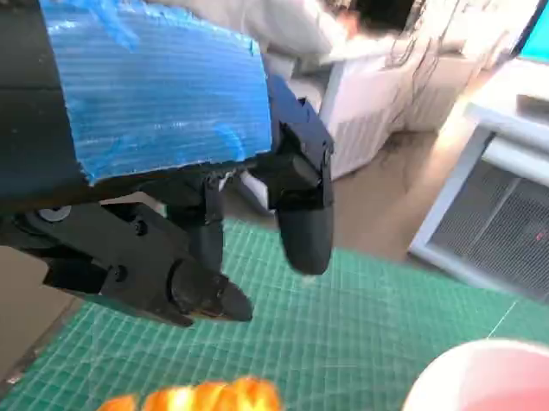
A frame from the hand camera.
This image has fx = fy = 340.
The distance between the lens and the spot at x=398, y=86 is 2044 millimetres.
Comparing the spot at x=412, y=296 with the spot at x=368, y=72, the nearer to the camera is the spot at x=412, y=296.
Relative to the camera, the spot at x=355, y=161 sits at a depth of 2051 millimetres.
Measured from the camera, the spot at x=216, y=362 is 252 millimetres away.
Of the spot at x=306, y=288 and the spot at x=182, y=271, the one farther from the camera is the spot at x=306, y=288.
